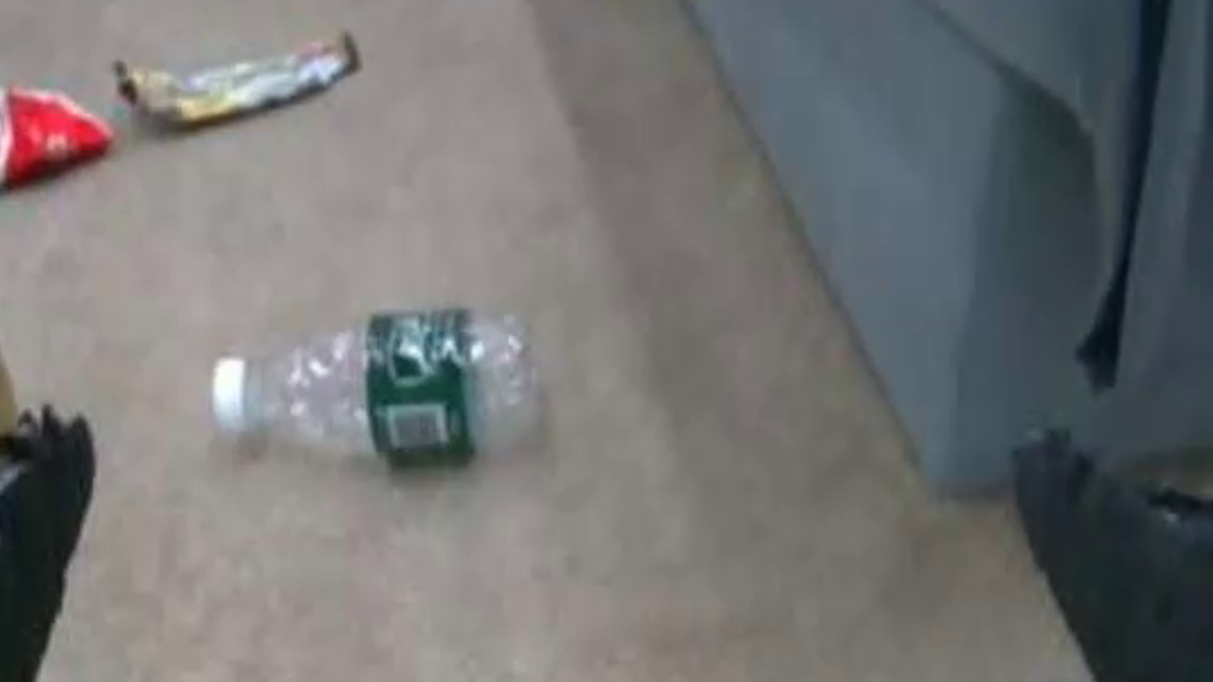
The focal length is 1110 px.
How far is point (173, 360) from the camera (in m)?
0.709
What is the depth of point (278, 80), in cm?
92.5
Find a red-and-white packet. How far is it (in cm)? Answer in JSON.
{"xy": [12, 137], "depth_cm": 86.6}
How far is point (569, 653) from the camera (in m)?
0.521
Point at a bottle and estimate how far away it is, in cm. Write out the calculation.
Pixel: (412, 387)
Edges: (214, 406), (533, 378)
Span in the image = √((533 - 214)² + (406 - 378)²) = 320 px
Real span ≈ 17.8 cm
Distance from the camera = focal length × real span / span in the image = 1110 × 17.8 / 320 = 61.7 cm
